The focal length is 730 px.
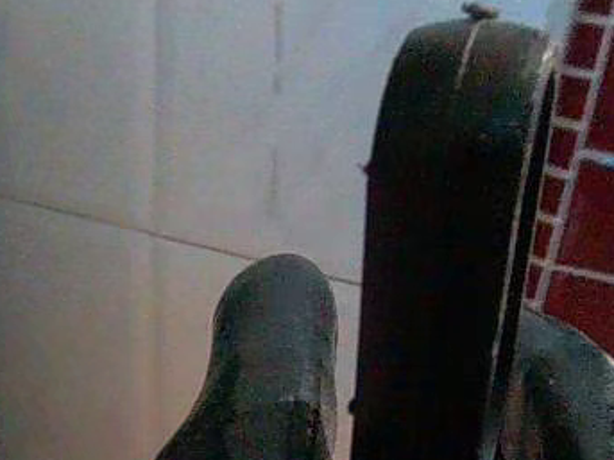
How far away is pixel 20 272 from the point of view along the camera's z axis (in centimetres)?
45.8

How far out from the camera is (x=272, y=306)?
84mm

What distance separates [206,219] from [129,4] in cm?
10.9

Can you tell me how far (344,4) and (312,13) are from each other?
0.016m

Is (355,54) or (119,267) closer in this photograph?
(355,54)

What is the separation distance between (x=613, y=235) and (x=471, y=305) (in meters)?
0.268

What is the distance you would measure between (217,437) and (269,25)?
0.290 metres

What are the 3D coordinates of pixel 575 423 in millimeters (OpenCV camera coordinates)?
(24, 18, 64)

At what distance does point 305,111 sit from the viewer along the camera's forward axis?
342 mm

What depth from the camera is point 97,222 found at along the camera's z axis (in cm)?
42.0

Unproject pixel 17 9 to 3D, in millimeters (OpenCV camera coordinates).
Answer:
(-144, -109, 384)

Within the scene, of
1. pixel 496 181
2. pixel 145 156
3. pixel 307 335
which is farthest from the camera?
pixel 145 156

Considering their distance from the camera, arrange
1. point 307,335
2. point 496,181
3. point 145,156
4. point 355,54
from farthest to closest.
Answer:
1. point 145,156
2. point 355,54
3. point 307,335
4. point 496,181

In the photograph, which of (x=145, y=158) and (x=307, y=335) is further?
(x=145, y=158)

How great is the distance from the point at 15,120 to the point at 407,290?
0.396 meters

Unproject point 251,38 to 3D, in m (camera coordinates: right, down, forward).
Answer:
(-0.024, -0.086, 0.339)

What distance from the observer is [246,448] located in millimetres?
62

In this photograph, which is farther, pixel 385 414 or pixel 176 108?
pixel 176 108

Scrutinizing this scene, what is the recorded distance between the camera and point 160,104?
0.372m

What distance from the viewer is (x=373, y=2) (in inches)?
12.17

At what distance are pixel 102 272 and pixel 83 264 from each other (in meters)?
0.014

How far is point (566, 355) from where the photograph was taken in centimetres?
7.3

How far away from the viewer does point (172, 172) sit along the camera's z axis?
0.385 m
